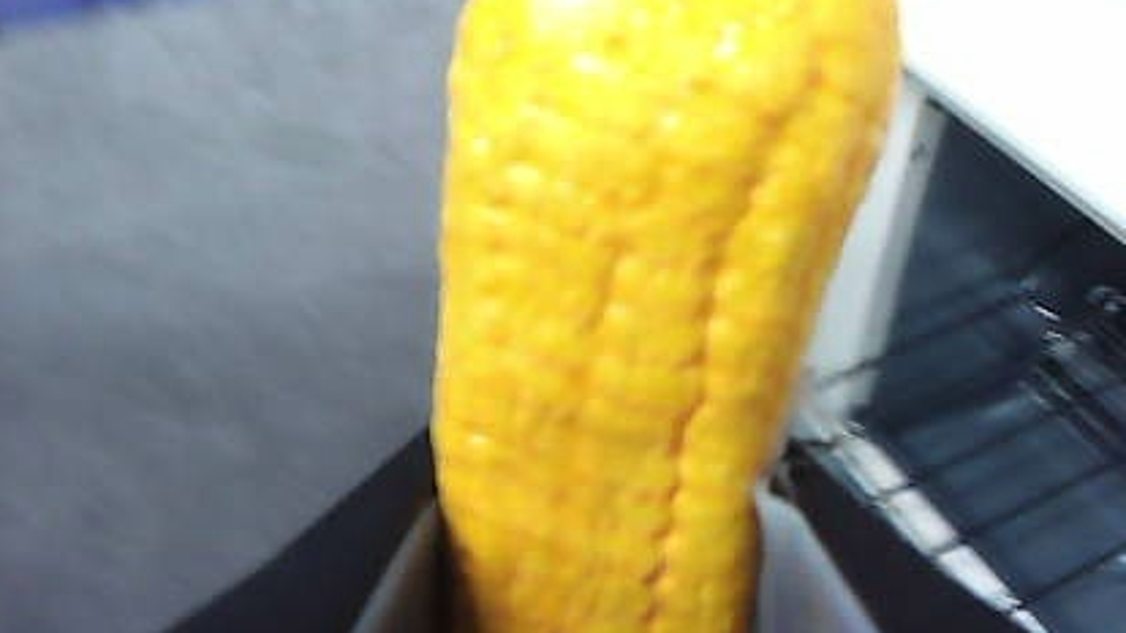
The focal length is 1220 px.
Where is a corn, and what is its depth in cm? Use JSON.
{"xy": [675, 69], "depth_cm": 9.2}
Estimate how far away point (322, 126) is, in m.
0.628
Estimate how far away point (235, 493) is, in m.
0.449
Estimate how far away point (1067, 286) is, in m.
0.439
